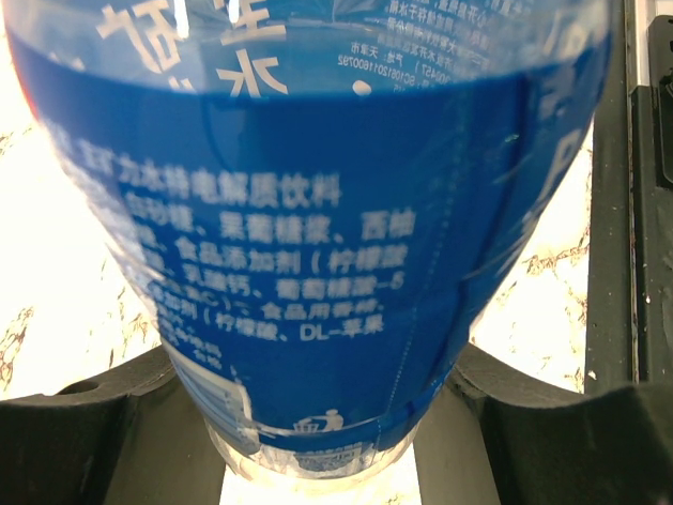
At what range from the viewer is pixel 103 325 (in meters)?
0.293

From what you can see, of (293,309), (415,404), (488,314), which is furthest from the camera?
(488,314)

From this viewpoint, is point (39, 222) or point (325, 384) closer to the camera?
point (325, 384)

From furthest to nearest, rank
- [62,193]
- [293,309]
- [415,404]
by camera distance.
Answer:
[62,193], [415,404], [293,309]

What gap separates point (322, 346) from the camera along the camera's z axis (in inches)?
2.26

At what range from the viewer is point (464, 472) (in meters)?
0.078

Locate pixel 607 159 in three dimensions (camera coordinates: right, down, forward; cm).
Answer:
(21.9, -7.5, 33.4)

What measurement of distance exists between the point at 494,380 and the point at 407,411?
0.018m

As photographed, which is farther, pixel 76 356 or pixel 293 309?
pixel 76 356

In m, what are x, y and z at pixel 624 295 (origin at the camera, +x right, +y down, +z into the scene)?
(0.200, 0.030, 0.285)

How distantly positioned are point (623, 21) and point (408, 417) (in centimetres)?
49.3

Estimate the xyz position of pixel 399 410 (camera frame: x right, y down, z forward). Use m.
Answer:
(0.012, 0.029, 0.076)

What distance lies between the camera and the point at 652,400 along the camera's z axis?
0.110 ft

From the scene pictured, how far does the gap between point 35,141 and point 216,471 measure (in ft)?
1.285

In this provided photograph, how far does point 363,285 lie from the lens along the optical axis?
0.170 ft

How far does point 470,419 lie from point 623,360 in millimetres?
258

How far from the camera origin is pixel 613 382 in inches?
10.22

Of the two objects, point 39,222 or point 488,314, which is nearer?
point 488,314

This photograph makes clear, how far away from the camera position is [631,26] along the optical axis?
15.77 inches

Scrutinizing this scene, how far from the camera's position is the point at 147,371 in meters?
0.084

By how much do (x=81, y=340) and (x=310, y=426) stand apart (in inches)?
11.00

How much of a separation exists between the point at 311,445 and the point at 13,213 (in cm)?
37.8

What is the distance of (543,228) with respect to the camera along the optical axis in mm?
307
